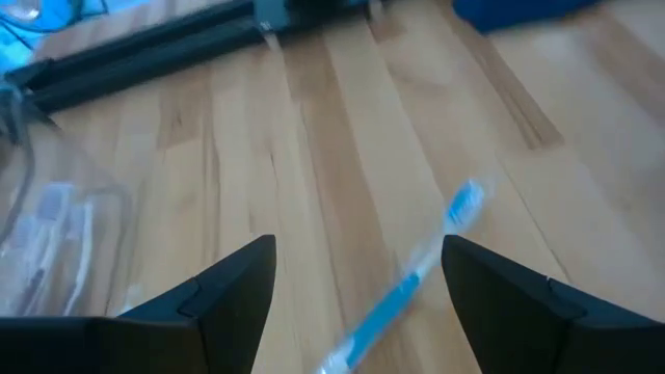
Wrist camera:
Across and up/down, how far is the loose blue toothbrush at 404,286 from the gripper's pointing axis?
Right by 2.9 cm; down by 6.0 cm.

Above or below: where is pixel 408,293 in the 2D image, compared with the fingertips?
Below.

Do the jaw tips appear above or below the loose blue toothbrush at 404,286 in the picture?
Above.

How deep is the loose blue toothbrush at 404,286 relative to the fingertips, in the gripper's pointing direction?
6.3 cm.

